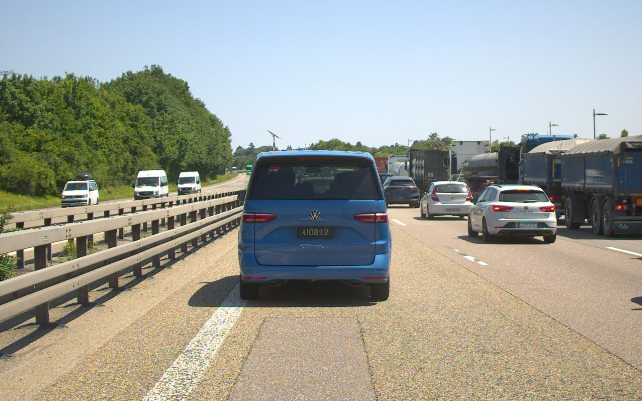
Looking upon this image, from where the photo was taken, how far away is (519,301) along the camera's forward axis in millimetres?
14409

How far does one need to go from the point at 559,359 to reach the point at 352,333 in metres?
2.32

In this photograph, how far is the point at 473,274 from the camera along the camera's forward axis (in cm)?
1834

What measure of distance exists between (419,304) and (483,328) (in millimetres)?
2292

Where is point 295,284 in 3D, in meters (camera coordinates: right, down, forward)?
(-0.29, 1.09, 14.31)

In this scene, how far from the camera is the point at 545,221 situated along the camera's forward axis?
27.0 metres

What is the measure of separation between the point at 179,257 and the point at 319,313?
8.97m

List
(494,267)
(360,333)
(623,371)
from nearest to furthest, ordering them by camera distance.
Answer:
(623,371) → (360,333) → (494,267)

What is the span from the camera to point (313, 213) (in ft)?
43.9

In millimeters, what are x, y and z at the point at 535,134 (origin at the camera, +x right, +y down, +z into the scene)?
(8479, -2405, 44752)

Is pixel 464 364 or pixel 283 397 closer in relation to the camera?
pixel 283 397

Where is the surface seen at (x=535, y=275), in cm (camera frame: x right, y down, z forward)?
(344, 125, 1822)

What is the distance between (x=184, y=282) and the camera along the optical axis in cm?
1691

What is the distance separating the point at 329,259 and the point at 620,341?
3773mm

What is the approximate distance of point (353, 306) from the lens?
13.8 metres

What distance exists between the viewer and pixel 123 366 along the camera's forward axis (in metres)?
9.28

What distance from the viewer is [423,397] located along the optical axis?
26.4ft

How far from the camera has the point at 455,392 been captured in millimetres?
8209

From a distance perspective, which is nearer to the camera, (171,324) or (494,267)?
(171,324)

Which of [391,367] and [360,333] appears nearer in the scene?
[391,367]

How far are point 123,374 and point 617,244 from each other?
2026 cm

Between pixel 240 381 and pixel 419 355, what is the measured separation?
1.89 metres

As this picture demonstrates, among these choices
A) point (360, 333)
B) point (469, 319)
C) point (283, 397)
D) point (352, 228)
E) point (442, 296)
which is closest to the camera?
point (283, 397)
